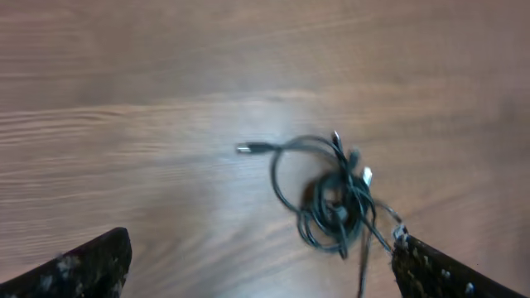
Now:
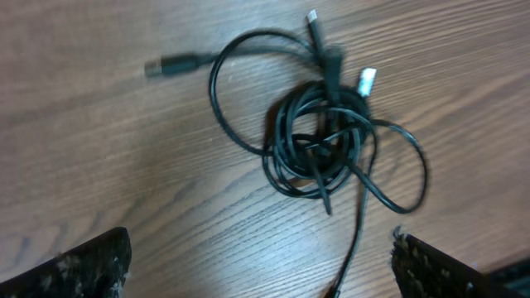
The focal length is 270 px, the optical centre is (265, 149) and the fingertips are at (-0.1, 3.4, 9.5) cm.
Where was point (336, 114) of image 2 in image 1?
[350, 190]
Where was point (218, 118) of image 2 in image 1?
[274, 185]
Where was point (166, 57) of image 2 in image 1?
[249, 142]
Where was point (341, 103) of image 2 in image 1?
[353, 185]
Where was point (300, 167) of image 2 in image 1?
[325, 223]
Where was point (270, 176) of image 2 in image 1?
[301, 231]
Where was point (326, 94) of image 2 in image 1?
[345, 178]
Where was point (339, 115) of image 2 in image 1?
[352, 191]
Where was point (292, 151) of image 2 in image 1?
[322, 210]
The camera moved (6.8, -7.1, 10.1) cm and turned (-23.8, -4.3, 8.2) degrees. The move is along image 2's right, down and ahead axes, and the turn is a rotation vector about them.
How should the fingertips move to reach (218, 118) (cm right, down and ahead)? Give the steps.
Same point in image 1: (274, 185)
Lens distortion: small
Without the rotation = (274, 185) rotated by (23.8, 4.3, -8.2) degrees = (292, 67)
Disparity in x = 292 - 218 = 74 px
Pixels from centre = 292 - 265 = 27 px
Depth = (focal length × move right - pixels from centre × move ahead) / disparity = (270 × 6.8 - 27 × 10.1) / 74 = (1836 - 272.7) / 74 = 1563.3 / 74 = 21.1 cm
Right of the camera = (x - centre x) × depth / focal length = (218 - 265) × 21.1 / 270 = -3.7 cm
Down from the camera = (y - centre y) × depth / focal length = (118 - 149) × 21.1 / 270 = -2.4 cm
From the fingertips = (right, down, depth) - fingertips = (-3.7, -2.4, 21.1) - (-0.1, 3.4, 9.5) = (-3.6, -5.8, 11.6) cm
Is that point where the fingertips would close? no
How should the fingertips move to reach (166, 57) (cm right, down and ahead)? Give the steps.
Same point in image 1: (249, 142)
Lens distortion: small
Without the rotation = (249, 142) rotated by (23.8, 4.3, -8.2) degrees = (259, 23)
Disparity in x = 259 - 166 = 93 px
Pixels from centre = 259 - 265 = -6 px
Depth = (focal length × move right - pixels from centre × move ahead) / disparity = (270 × 6.8 - (-6) × 10.1) / 93 = (1836 - (-60.6)) / 93 = 1896.6 / 93 = 20.4 cm
Right of the camera = (x - centre x) × depth / focal length = (166 - 265) × 20.4 / 270 = -7.5 cm
Down from the camera = (y - centre y) × depth / focal length = (57 - 149) × 20.4 / 270 = -7.0 cm
From the fingertips = (right, down, depth) - fingertips = (-7.5, -7.0, 20.4) - (-0.1, 3.4, 9.5) = (-7.4, -10.4, 10.9) cm
Is that point where the fingertips would close? no
